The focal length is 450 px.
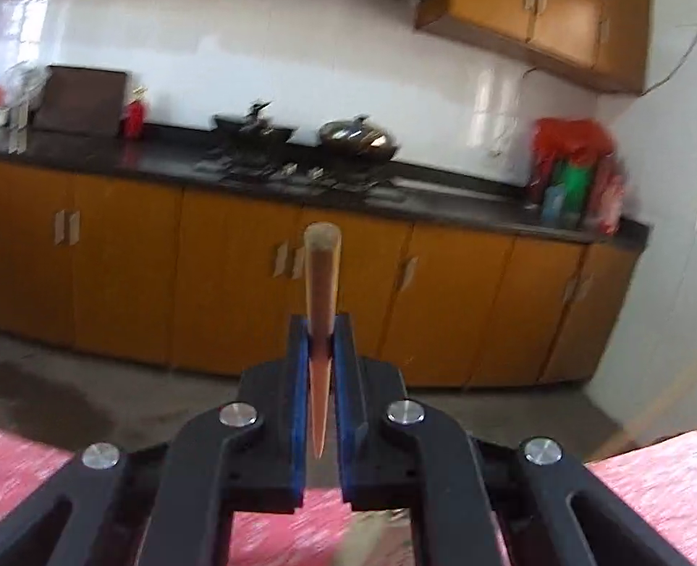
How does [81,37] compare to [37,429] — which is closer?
[37,429]

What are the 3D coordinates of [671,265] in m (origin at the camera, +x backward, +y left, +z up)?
(-1.540, -1.382, 0.016)

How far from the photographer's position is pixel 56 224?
4.043 feet

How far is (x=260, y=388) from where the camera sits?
8.9cm

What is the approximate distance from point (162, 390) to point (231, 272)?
0.517 metres

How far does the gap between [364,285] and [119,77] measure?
131.9cm

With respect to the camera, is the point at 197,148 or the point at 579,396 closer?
the point at 197,148

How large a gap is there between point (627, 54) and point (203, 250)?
6.589 ft

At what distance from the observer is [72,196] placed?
3.975ft

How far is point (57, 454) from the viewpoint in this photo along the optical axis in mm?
388

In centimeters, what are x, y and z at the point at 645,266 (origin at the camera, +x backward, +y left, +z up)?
(-169.3, -134.4, 2.3)

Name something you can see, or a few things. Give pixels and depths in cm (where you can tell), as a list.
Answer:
- chopstick [320,296]
- blurry holder [373,556]: 30.6 cm
- cabinets [192,282]: 140.1 cm

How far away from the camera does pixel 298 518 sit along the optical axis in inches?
16.65

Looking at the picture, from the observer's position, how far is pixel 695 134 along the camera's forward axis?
4.556ft

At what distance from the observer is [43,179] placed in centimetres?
116.9

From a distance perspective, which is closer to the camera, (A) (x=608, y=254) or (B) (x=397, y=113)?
(A) (x=608, y=254)

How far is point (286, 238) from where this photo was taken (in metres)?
1.403

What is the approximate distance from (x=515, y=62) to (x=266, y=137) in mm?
1316
